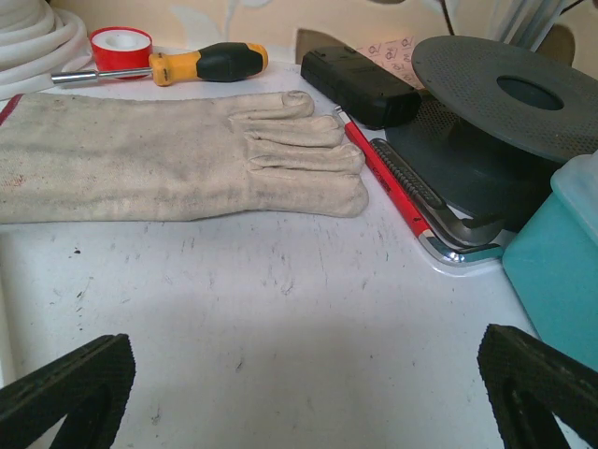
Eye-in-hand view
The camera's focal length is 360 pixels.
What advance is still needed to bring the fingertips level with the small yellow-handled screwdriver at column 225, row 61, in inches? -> 11.3 in.
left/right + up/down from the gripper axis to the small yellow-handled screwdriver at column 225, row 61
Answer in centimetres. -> The sideways and vertical offset from the gripper's axis to the small yellow-handled screwdriver at column 225, row 61 is 7.0 cm to the left and 5.6 cm up.
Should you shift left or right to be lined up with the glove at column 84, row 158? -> Left, as far as I can tell.
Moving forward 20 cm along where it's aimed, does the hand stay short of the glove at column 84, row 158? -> No.
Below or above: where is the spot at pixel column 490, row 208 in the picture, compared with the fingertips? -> The spot at pixel column 490, row 208 appears above the fingertips in the picture.
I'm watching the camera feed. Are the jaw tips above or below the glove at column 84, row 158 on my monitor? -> The jaw tips appear below the glove at column 84, row 158 in the photo.
